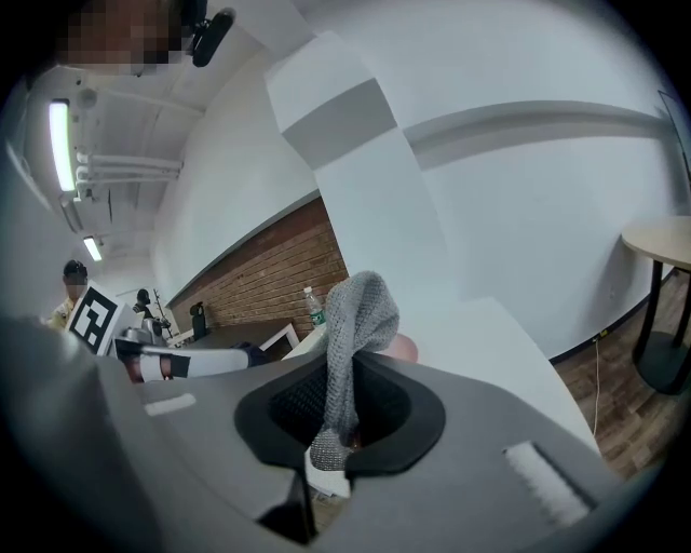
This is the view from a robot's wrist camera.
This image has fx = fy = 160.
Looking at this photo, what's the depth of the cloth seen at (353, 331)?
roughly 9.1 centimetres
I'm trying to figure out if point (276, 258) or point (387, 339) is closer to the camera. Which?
point (387, 339)
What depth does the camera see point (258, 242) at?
roughly 114.0 centimetres
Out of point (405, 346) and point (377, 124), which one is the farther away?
point (377, 124)
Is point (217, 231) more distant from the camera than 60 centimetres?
yes
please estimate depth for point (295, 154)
roughly 74.6 centimetres
